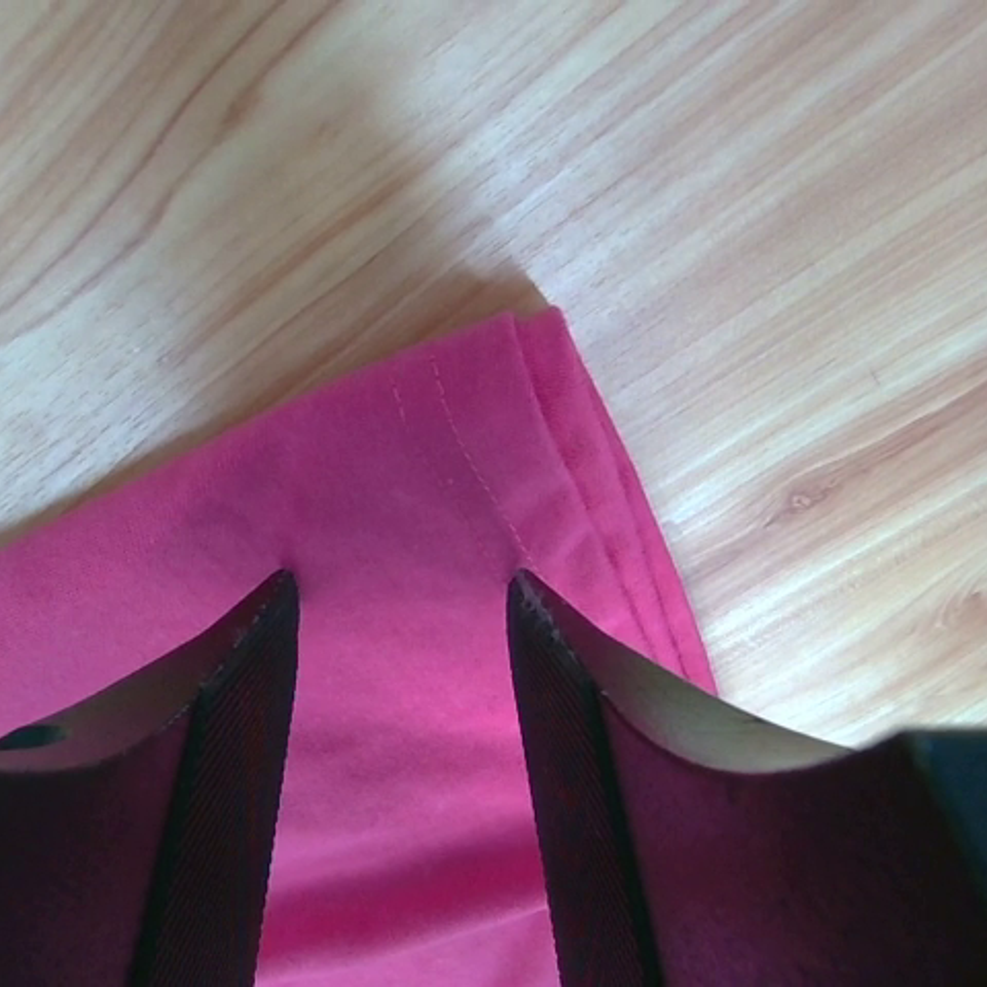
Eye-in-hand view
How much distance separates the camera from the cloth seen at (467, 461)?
136 mm

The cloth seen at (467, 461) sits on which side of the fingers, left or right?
right

